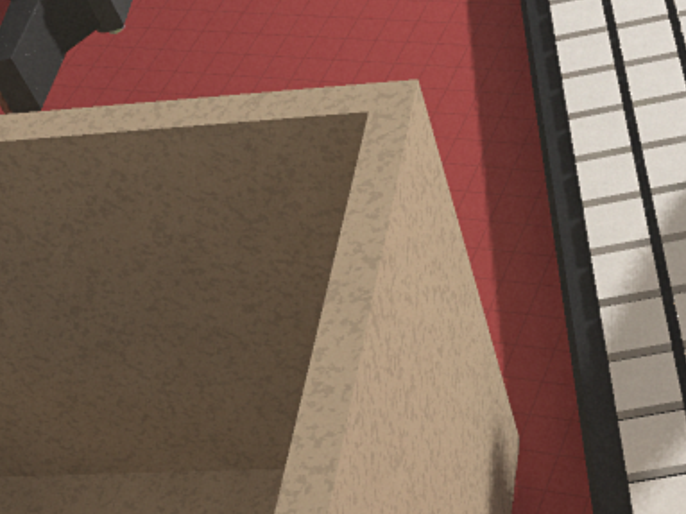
- What's the straight distance from point (421, 181) over to point (491, 167), in cm? A rough figure will do.
- 16 centimeters
- In this picture, how far from the camera is point (491, 167), in cm? A rough figure will do.
- 52 centimeters
- Depth to point (450, 341), please. (in cm) A rough figure will do.
- 38 centimeters
- Point (656, 176) nearer to the lens than point (335, 171)?
- no
- Please compute the straight-line distance between point (335, 171) and point (29, 473). (in cm) A rough figure will do.
- 15 centimeters
- What distance separates point (421, 181) from the camera, in cm? A rough figure will do.
- 36 centimeters
- please estimate depth for point (25, 348)
(in cm) A rough figure will do.
- 43 centimeters
- At what distance from the camera does point (29, 473) appear, in cm? A rough figure will do.
- 47 centimeters
